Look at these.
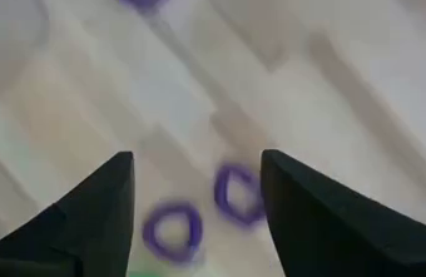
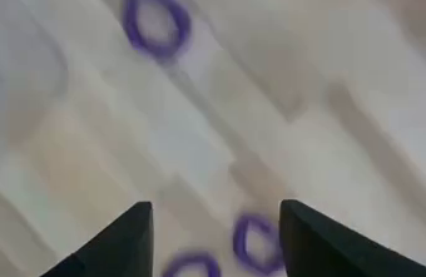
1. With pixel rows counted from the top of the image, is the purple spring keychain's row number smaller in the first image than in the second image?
yes
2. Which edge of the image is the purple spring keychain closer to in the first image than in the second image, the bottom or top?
top
